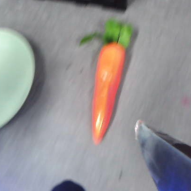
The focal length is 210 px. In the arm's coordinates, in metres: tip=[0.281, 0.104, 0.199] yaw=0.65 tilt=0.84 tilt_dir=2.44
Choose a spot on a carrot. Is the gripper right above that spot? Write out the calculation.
Carrot: at (107, 91)
Where the gripper would land: (95, 160)
Offset right in the picture ~ 0.026 m
Offset up in the picture ~ 0.089 m
Picture right, in the arm's axes = (cos(yaw), sin(yaw)) = (cos(0.65), sin(0.65)) = (0.796, 0.605)
Picture up, in the arm's axes = (-sin(yaw), cos(yaw)) = (-0.605, 0.796)
Move = offset right * picture right + offset up * picture up = 0.026 * (0.796, 0.605) + 0.089 * (-0.605, 0.796) = (-0.033, 0.087) m
Target = tip + move = (0.281, 0.104) + (-0.033, 0.087) = (0.248, 0.191) m
Length of the move = sqrt((-0.033)**2 + 0.087**2) = 0.093 m
Lined up (within 0.02 m)? 0.093 >= 0.02, so no
